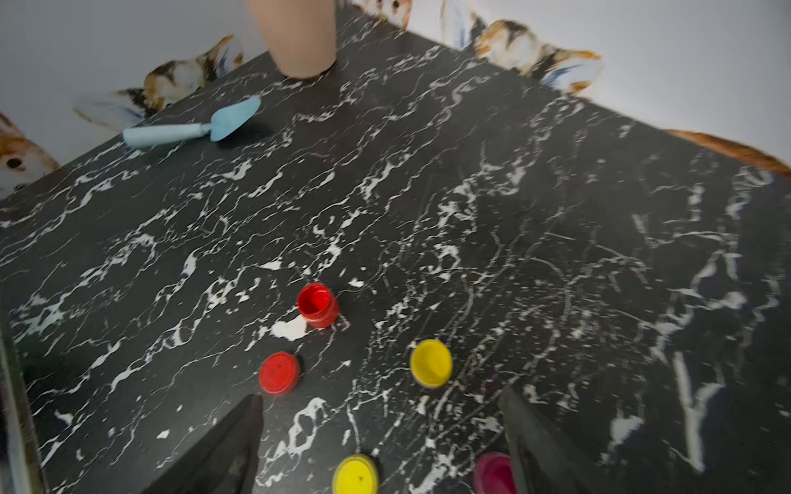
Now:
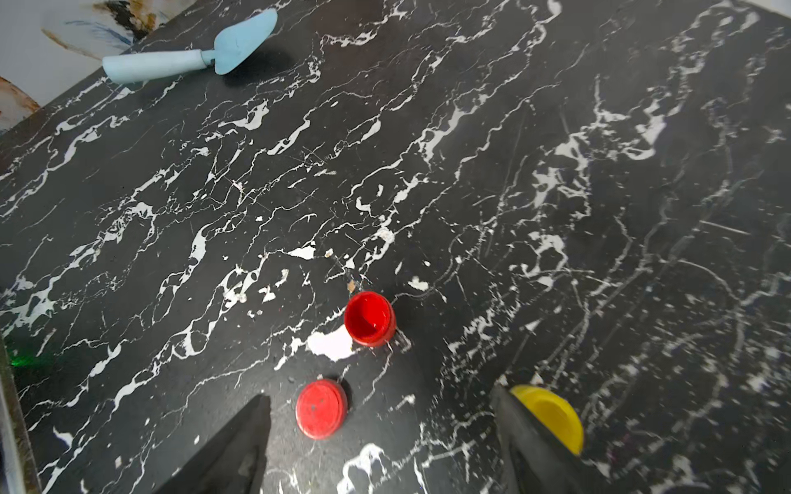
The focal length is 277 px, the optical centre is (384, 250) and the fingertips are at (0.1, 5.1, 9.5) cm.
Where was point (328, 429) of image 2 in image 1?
[283, 387]
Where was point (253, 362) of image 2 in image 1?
[228, 347]
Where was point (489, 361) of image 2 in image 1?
[404, 332]
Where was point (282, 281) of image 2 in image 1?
[254, 286]
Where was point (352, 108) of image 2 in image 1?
[314, 164]
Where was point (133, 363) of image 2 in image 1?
[129, 355]
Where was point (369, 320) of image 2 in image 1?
[315, 304]
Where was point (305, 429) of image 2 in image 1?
[266, 388]
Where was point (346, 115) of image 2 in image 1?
[309, 169]
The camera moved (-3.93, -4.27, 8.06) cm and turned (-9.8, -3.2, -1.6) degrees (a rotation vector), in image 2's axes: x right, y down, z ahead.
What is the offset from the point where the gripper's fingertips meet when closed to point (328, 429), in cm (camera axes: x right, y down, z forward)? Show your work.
Same point in image 1: (283, 387)
Lens distortion: small
With the camera's turn undone = (283, 387) rotated by (9.8, 3.2, 1.6) degrees = (303, 328)
Disparity in y = 328 - 429 = -101 px
Pixels from centre = 328 - 250 = 78 px
Depth = (focal length * move down - pixels from centre * move ahead) / disparity = (277 * (-4.27) - 78 * 8.06) / (-101) = (-1182.79 - 628.68) / (-101) = -1811.47 / (-101) = 17.9 cm
Right of the camera ~ -3.6 cm
Down from the camera ~ 10.8 cm
Offset = (right, down, depth) - fingertips = (-3.6, 10.8, 17.9) - (0.1, 5.1, 9.5) = (-3.7, 5.7, 8.4) cm
Between the fingers? no
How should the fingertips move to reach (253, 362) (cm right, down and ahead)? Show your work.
Same point in image 1: (228, 347)
Lens distortion: small
With the camera's turn undone = (228, 347) rotated by (9.8, 3.2, 1.6) degrees = (252, 291)
Disparity in y = 291 - 362 = -71 px
Pixels from centre = 291 - 250 = 41 px
Depth = (focal length * move down - pixels from centre * move ahead) / disparity = (277 * (-4.27) - 41 * 8.06) / (-71) = (-1182.79 - 330.46) / (-71) = -1513.25 / (-71) = 21.3 cm
Right of the camera ~ -10.1 cm
Down from the camera ~ 8.1 cm
Offset = (right, down, depth) - fingertips = (-10.1, 8.1, 21.3) - (0.1, 5.1, 9.5) = (-10.2, 3.0, 11.8) cm
Between the fingers? no
